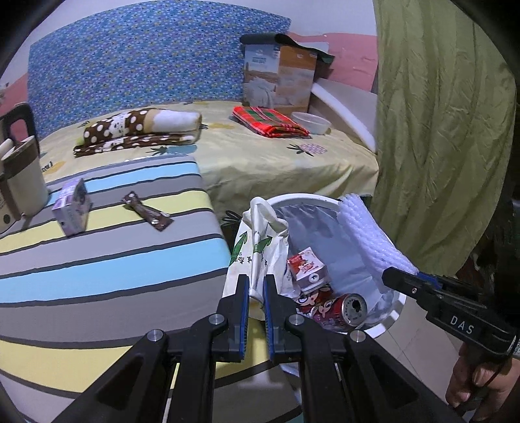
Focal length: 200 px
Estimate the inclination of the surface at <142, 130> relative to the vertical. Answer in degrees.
1°.
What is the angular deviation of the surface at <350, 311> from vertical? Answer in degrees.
80°.
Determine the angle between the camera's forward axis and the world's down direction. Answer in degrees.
52°.
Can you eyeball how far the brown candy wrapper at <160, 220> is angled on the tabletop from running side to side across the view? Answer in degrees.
25°.
